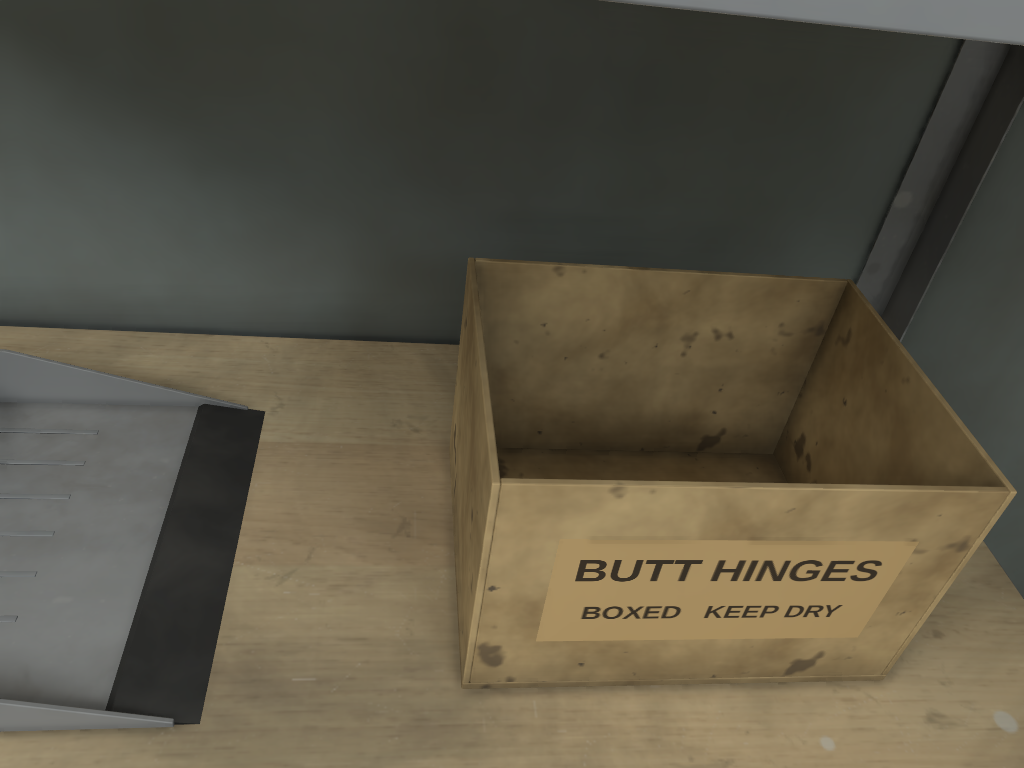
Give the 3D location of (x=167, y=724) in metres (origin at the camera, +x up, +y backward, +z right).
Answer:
(-0.170, -0.412, -0.172)

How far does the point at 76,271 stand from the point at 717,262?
0.51m

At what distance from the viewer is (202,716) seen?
0.42 metres

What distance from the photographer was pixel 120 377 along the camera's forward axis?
57.2 centimetres

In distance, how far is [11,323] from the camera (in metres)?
0.65

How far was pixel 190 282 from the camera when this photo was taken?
0.65m

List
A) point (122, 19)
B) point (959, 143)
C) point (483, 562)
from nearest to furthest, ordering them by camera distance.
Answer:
point (483, 562) → point (122, 19) → point (959, 143)

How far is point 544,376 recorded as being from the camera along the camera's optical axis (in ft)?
1.82

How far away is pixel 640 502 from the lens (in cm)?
36.7

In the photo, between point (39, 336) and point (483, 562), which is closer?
point (483, 562)

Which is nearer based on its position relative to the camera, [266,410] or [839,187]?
[266,410]

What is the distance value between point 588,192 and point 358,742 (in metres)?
0.41

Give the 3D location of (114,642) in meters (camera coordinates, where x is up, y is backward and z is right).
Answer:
(-0.139, -0.442, -0.213)

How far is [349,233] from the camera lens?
0.63 m

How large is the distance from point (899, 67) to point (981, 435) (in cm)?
42.7

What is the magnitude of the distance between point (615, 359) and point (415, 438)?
0.519 ft

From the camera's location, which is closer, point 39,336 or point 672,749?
point 672,749

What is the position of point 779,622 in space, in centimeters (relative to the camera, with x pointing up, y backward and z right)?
(-12.6, -43.6, 14.2)

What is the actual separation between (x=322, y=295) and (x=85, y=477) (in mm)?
224

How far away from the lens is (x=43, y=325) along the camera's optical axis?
0.66m

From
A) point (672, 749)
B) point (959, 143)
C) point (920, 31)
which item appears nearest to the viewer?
point (920, 31)

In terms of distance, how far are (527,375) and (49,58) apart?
0.37 m

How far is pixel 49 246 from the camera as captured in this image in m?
0.61
